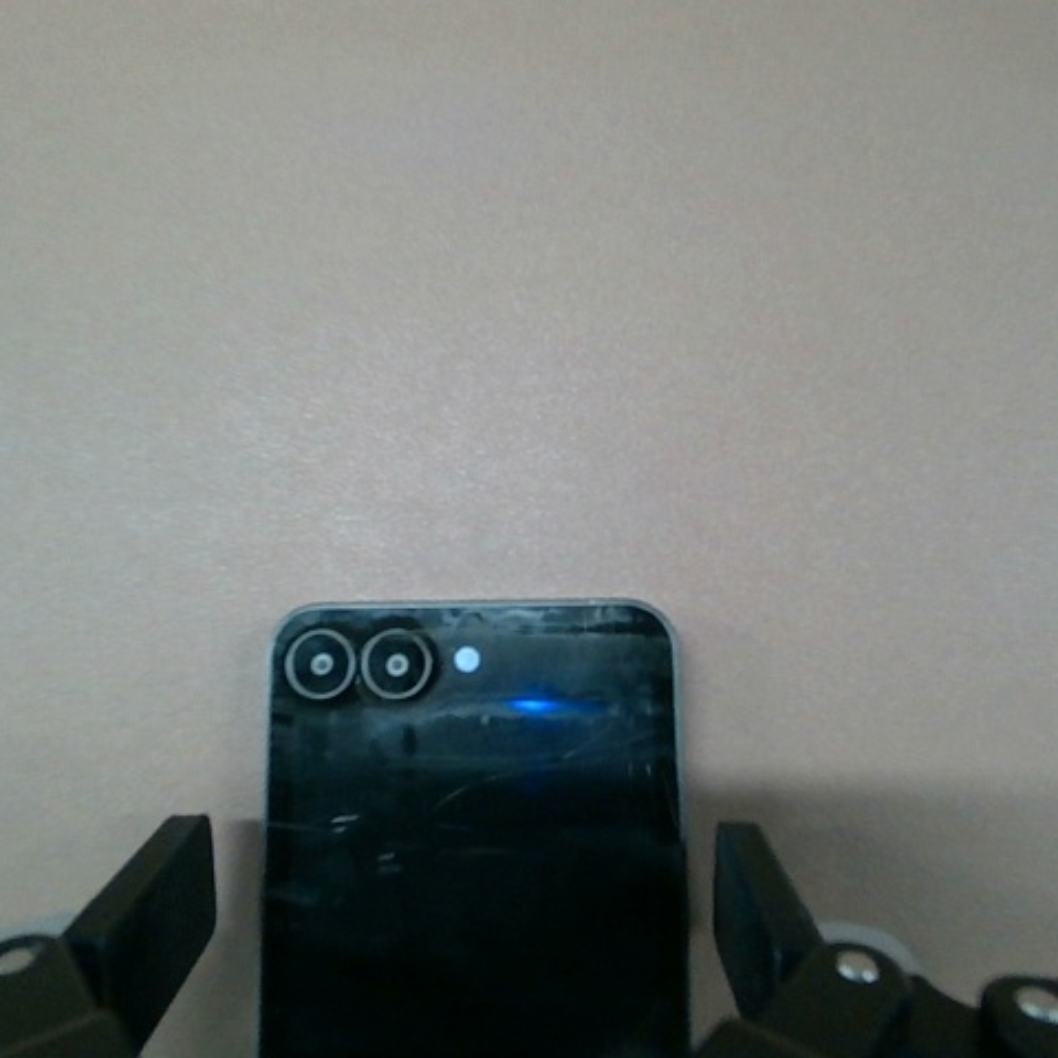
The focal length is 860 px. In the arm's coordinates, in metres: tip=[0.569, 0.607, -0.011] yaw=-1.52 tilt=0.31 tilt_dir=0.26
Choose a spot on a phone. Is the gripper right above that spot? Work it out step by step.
Phone: at (474, 898)
Going straight down, the gripper lands at: (471, 842)
Gap right in the image ≈ 0.003 m
Gap up in the image ≈ -0.007 m
Image right, in the arm's axes = (cos(yaw), sin(yaw)) = (cos(-1.52), sin(-1.52)) = (0.051, -0.999)
Image up, in the arm's axes = (-sin(yaw), cos(yaw)) = (0.999, 0.051)
Move = gap right × image right + gap up × image up = 0.003 × (0.051, -0.999) + (-0.007) × (0.999, 0.051) = (-0.007, -0.003) m
Goal = tip + move = (0.569, 0.607) + (-0.007, -0.003) = (0.562, 0.604) m
Distance to move = √((-0.007)² + (-0.003)²) = 0.008 m
Lined up (within 0.02 m)? 0.008 < 0.02, so yes
